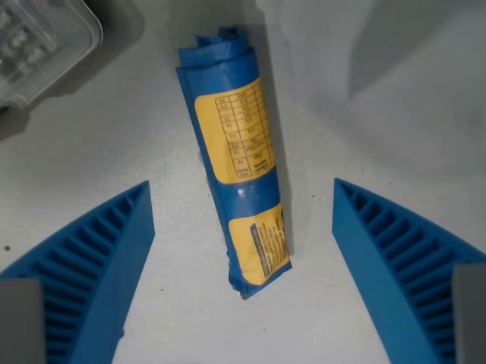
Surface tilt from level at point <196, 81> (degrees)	30°
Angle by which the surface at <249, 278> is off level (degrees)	9°
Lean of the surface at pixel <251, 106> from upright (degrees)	63°
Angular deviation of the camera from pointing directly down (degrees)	26°
